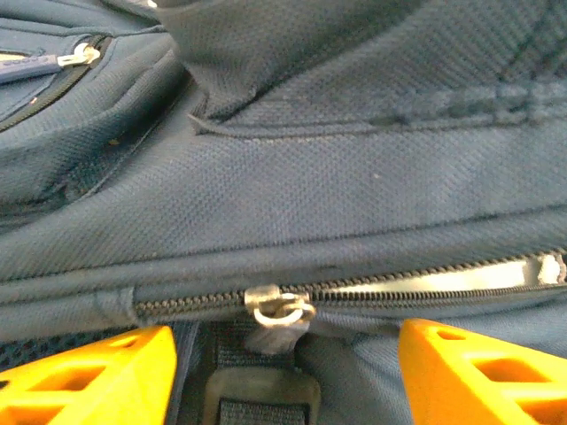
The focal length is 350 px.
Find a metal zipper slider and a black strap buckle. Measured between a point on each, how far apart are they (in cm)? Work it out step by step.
Metal zipper slider: pixel (284, 314), depth ≈ 8.6 cm
Black strap buckle: pixel (267, 385), depth ≈ 10.3 cm
Gap in the image plane ≈ 2.7 cm
Depth gap = 10.3 − 8.6 = 1.7 cm
Distance = √(gap in the image plane² + depth gap²) = √(2.7² + 1.7²) = 3.2 cm
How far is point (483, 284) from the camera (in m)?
0.095
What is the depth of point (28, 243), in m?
0.080
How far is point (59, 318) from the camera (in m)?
0.081
